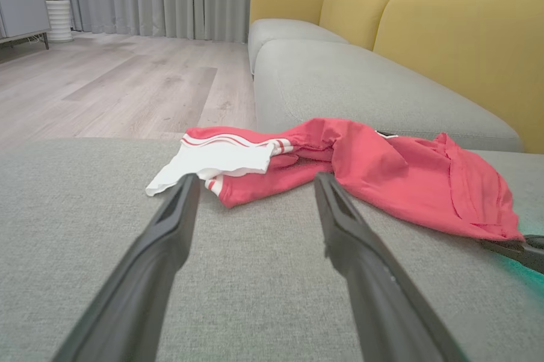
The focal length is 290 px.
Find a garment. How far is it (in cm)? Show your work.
Pixel: (416, 176)
Opposite edges: (179, 150), (510, 191)
Size in the image = sqrt((510 - 179)^2 + (191 - 150)^2) = 334 px
True size: about 36.5 cm
Depth = focal length * true size / size in the image = 290 * 36.5 / 334 = 31.7 cm
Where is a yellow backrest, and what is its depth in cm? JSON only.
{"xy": [523, 42], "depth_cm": 69.5}
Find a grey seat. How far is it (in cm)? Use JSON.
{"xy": [320, 78], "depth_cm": 78.6}
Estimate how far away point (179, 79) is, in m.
1.93
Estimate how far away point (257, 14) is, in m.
2.61
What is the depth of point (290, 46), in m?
1.25
